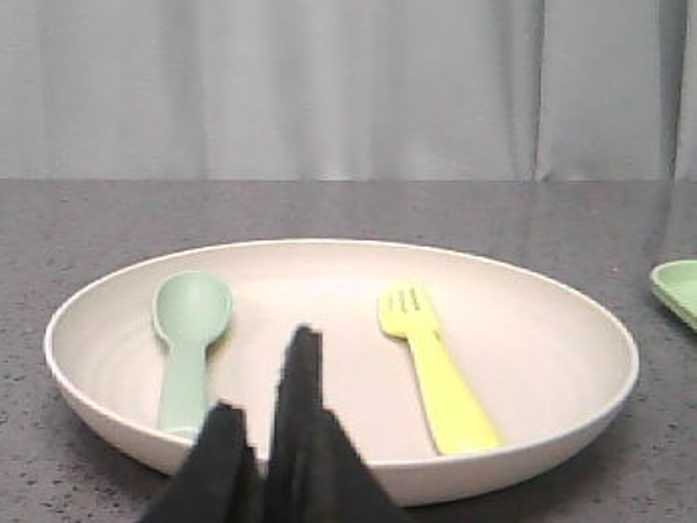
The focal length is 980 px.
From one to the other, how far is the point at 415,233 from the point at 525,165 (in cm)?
18.3

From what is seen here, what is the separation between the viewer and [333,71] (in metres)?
0.74

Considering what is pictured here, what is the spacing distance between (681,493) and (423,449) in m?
0.09

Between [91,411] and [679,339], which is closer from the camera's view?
[91,411]

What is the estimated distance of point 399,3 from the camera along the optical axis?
0.73 metres

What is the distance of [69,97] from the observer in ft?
2.39

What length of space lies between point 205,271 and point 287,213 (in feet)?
0.68

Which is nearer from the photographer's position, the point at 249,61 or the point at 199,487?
the point at 199,487

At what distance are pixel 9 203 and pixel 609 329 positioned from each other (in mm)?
446

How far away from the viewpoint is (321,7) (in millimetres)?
726

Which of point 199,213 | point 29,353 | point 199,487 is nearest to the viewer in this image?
point 199,487

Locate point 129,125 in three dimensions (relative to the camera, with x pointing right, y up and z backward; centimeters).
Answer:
(-16.7, 10.4, -73.9)

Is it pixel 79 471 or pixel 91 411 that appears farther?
pixel 79 471

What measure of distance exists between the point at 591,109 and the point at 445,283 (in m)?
0.34

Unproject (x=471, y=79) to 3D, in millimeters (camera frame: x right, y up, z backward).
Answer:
(93, 139, -754)

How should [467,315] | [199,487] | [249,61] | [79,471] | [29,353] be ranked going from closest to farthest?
1. [199,487]
2. [79,471]
3. [29,353]
4. [467,315]
5. [249,61]

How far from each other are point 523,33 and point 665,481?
0.47m

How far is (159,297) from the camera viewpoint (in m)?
0.43

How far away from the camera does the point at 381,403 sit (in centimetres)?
38.9

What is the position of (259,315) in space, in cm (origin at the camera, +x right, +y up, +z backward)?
(-4.2, -2.5, -45.8)

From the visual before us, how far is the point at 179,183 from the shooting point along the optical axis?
750 mm

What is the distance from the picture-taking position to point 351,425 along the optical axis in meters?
0.37

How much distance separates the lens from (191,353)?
396mm
